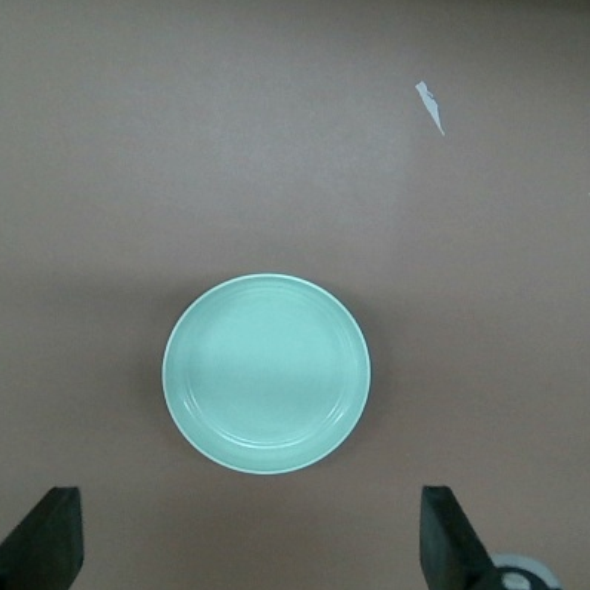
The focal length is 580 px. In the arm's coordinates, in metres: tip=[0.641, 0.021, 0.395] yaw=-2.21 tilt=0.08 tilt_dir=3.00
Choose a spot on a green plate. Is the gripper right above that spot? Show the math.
Green plate: at (267, 372)
Going straight down, the gripper lands at: (263, 284)
Offset right in the picture ≈ 0.002 m
Offset up in the picture ≈ -0.088 m
Picture right, in the arm's axes = (cos(yaw), sin(yaw)) = (cos(-2.21), sin(-2.21)) = (-0.597, -0.803)
Picture up, in the arm's axes = (-sin(yaw), cos(yaw)) = (0.803, -0.597)
Move = offset right × picture right + offset up × picture up = 0.002 × (-0.597, -0.803) + (-0.088) × (0.803, -0.597) = (-0.072, 0.051) m
Goal = tip + move = (0.641, 0.021) + (-0.072, 0.051) = (0.569, 0.072) m
Distance to move = √((-0.072)² + 0.051²) = 0.088 m
Lined up (within 0.02 m)? 0.088 ≥ 0.02, so no
